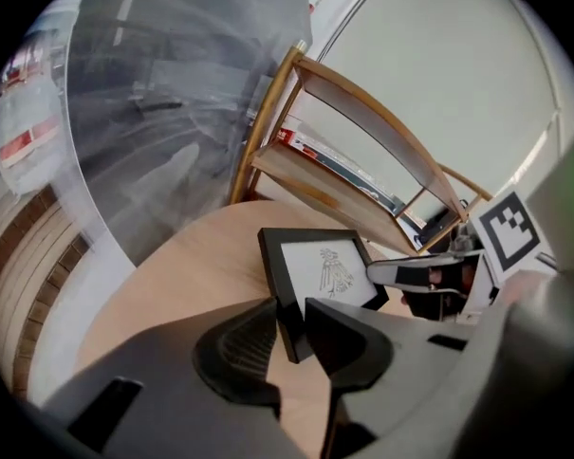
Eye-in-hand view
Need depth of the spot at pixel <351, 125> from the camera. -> Approximately 22.1 in.
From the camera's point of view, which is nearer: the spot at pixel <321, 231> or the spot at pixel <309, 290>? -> The spot at pixel <309, 290>.
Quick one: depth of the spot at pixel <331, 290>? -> 5.0 in, roughly.
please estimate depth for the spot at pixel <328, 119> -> The spot at pixel <328, 119> sits about 22.0 in away.
